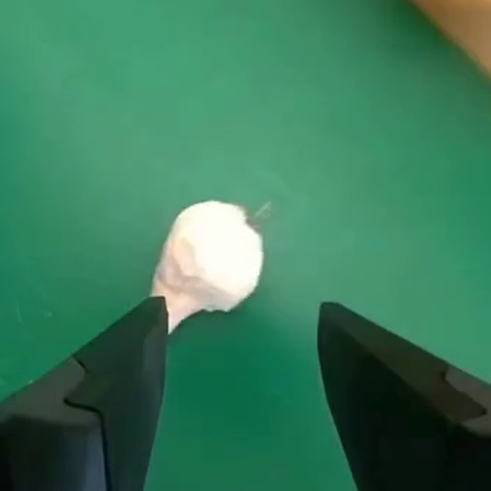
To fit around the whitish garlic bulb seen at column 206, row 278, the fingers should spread 44 mm.
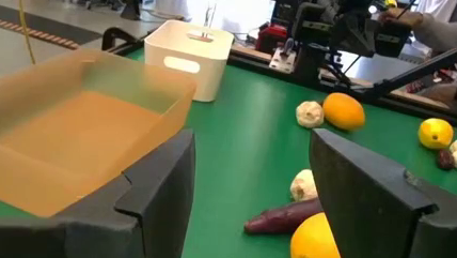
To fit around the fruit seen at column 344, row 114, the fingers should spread 73 mm.
